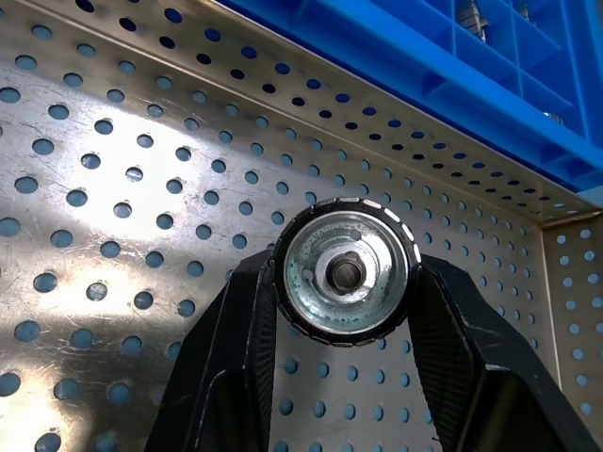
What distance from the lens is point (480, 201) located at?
0.744 ft

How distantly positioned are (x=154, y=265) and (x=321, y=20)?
10.7cm

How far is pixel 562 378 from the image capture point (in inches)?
8.50

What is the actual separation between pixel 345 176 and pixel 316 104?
3.7cm

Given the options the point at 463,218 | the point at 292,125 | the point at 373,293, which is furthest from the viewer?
the point at 463,218

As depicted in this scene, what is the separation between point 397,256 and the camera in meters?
0.088

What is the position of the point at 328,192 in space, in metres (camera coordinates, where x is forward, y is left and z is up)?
(0.175, -0.014, 0.018)

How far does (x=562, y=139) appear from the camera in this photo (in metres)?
0.184

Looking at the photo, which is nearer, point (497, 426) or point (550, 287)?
point (497, 426)

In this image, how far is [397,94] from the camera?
6.48 inches

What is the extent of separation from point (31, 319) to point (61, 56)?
0.306 ft

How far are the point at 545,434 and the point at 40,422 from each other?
0.401ft

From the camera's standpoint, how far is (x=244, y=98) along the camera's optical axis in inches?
6.51

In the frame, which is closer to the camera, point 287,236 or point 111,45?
point 287,236

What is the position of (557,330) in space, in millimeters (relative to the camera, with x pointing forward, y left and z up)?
(225, -157, -60)

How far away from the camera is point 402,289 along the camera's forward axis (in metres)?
0.089

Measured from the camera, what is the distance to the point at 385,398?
159 millimetres

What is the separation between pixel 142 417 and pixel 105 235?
2.36 inches

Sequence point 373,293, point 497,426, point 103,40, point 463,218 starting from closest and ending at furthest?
1. point 497,426
2. point 373,293
3. point 103,40
4. point 463,218

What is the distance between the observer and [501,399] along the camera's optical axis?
2.32 inches

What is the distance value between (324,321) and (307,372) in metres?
0.065

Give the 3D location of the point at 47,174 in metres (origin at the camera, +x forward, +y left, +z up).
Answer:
(0.121, 0.083, 0.019)

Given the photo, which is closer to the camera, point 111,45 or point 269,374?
point 269,374
